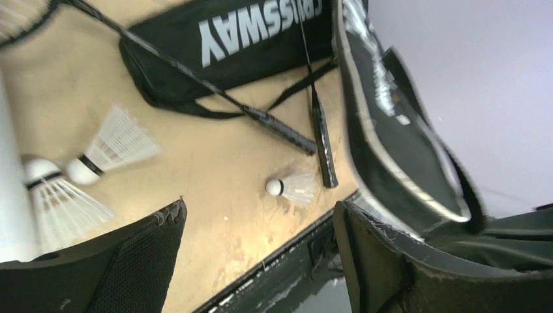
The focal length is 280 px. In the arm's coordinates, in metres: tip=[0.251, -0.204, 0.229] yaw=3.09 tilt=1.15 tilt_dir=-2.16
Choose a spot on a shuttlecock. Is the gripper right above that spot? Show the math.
Shuttlecock: at (121, 146)
Where the gripper would land: (113, 192)
Error right in the picture ~ 0.004 m
Error up in the picture ~ 0.049 m
Picture right, in the arm's axes = (cos(yaw), sin(yaw)) = (cos(3.09), sin(3.09)) = (-0.999, 0.052)
Picture up, in the arm's axes = (-sin(yaw), cos(yaw)) = (-0.052, -0.999)
Move = error right * picture right + error up * picture up = 0.004 * (-0.999, 0.052) + 0.049 * (-0.052, -0.999) = (-0.007, -0.049) m
New position = tip + move = (0.251, -0.204) + (-0.007, -0.049) = (0.244, -0.253) m
Distance to move = sqrt((-0.007)**2 + (-0.049)**2) = 0.049 m
Lined up (within 0.02 m)? 0.049 >= 0.02, so no
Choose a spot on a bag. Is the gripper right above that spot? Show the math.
Bag: at (233, 39)
Where the gripper would land: (113, 192)
Error right in the picture ~ 0.144 m
Error up in the picture ~ 0.219 m
Picture right, in the arm's axes = (cos(yaw), sin(yaw)) = (cos(3.09), sin(3.09)) = (-0.999, 0.052)
Picture up, in the arm's axes = (-sin(yaw), cos(yaw)) = (-0.052, -0.999)
Move = error right * picture right + error up * picture up = 0.144 * (-0.999, 0.052) + 0.219 * (-0.052, -0.999) = (-0.155, -0.211) m
New position = tip + move = (0.251, -0.204) + (-0.155, -0.211) = (0.096, -0.415) m
Distance to move = sqrt((-0.155)**2 + (-0.211)**2) = 0.262 m
Lined up (within 0.02 m)? 0.262 >= 0.02, so no
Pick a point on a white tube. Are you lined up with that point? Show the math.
White tube: at (19, 248)
Where the gripper would land: (113, 192)
Error right in the picture ~ -0.075 m
Error up in the picture ~ -0.037 m
Picture right, in the arm's axes = (cos(yaw), sin(yaw)) = (cos(3.09), sin(3.09)) = (-0.999, 0.052)
Picture up, in the arm's axes = (-sin(yaw), cos(yaw)) = (-0.052, -0.999)
Move = error right * picture right + error up * picture up = -0.075 * (-0.999, 0.052) + (-0.037) * (-0.052, -0.999) = (0.077, 0.033) m
New position = tip + move = (0.251, -0.204) + (0.077, 0.033) = (0.328, -0.171) m
Distance to move = sqrt(0.077**2 + 0.033**2) = 0.084 m
Lined up (within 0.02 m)? 0.084 >= 0.02, so no
